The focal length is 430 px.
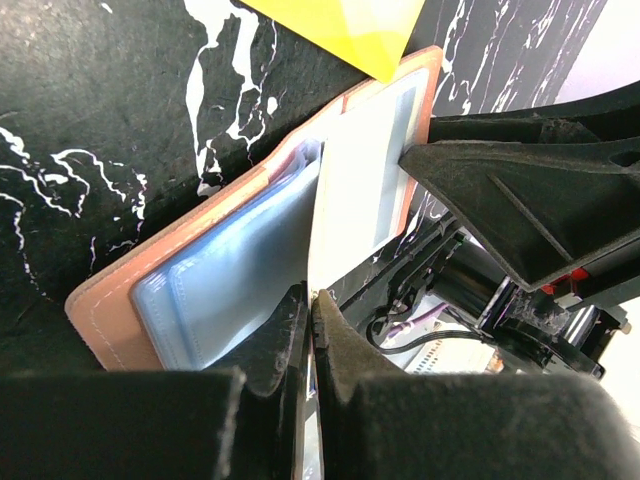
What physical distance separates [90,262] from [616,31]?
1.948 feet

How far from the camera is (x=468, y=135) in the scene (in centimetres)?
19.4

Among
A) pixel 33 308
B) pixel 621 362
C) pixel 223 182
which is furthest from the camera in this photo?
pixel 621 362

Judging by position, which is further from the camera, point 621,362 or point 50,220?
point 621,362

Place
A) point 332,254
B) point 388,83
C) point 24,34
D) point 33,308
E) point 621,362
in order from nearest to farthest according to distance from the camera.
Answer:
point 24,34, point 33,308, point 388,83, point 332,254, point 621,362

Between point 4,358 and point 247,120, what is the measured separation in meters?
0.077

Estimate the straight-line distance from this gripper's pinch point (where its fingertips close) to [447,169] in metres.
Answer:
0.081

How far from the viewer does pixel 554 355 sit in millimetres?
338

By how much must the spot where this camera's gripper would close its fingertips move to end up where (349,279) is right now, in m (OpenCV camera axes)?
(0.021, 0.004, 0.102)

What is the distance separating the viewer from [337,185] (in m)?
0.166

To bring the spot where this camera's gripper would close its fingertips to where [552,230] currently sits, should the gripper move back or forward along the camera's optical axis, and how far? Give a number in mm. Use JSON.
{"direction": "forward", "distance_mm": 25}

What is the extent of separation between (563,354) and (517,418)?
13.95 inches

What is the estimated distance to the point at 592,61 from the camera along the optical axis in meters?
0.509

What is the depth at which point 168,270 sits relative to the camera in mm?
105

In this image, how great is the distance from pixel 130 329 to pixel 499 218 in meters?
0.150

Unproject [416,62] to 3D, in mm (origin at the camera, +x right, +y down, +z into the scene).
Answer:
(36, -66, 160)

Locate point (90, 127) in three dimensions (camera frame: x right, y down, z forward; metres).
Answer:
(-0.042, -0.021, 0.079)

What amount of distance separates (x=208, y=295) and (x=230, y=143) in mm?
43

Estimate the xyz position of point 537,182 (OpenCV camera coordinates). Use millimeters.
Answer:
(84, -22, 168)

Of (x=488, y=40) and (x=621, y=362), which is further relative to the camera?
(x=621, y=362)

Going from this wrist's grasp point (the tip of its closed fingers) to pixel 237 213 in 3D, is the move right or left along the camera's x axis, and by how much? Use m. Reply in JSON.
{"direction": "left", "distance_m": 0.018}

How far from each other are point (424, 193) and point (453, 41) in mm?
112

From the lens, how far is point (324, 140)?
0.462 feet

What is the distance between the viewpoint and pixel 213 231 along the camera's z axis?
0.370 ft

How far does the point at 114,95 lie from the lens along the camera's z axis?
80mm

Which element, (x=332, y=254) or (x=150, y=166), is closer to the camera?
(x=150, y=166)

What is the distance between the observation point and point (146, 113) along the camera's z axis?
8.7 cm
